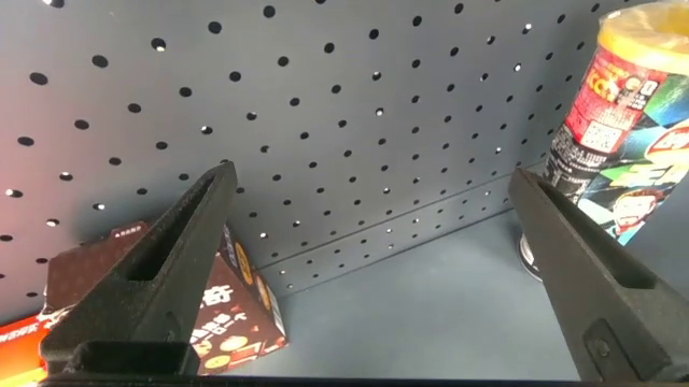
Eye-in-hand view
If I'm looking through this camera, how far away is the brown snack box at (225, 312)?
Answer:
223 mm
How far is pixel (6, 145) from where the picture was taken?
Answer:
156 mm
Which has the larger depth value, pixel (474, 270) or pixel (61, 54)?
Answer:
pixel (474, 270)
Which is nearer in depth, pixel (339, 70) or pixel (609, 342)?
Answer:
pixel (609, 342)
